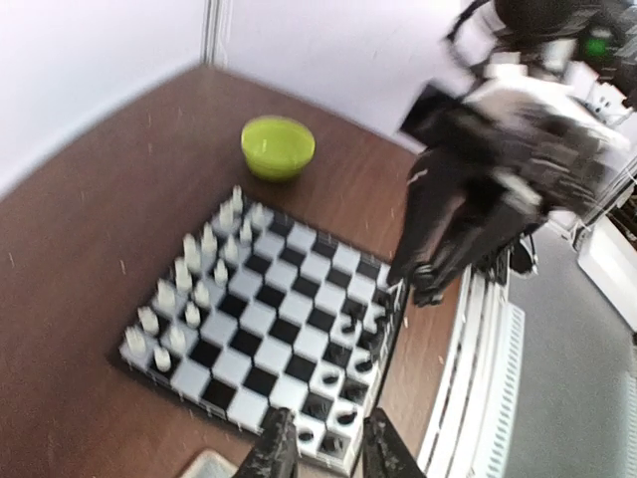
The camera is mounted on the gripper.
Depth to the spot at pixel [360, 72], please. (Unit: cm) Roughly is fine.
About 65 cm from the camera.
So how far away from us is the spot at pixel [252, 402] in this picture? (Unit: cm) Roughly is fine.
It's 30 cm away.
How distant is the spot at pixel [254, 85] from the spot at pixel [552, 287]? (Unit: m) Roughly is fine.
About 0.75 m apart.
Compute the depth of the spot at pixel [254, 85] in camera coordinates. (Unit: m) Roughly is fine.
0.67 m, roughly.
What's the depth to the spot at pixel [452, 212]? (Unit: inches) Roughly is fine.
Close to 6 in.
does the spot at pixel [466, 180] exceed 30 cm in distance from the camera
No
